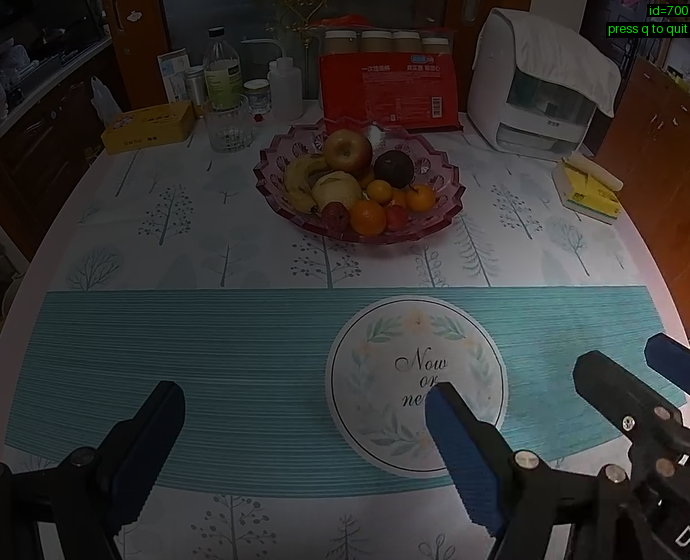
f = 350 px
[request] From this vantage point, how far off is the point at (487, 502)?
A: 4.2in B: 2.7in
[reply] B
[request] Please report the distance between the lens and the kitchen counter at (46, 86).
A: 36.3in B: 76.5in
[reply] A
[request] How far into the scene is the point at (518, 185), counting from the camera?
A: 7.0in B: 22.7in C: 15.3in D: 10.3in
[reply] B
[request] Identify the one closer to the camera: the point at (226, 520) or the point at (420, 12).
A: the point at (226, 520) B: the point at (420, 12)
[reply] A
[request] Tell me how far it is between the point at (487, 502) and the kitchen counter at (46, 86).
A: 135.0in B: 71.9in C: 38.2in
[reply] B
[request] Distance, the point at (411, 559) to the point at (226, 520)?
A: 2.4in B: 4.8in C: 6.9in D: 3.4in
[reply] C
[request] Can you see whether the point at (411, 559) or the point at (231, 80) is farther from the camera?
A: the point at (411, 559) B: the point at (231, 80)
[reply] B
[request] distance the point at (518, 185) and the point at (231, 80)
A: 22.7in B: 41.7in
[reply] A
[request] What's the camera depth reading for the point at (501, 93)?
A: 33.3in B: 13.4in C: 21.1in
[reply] C
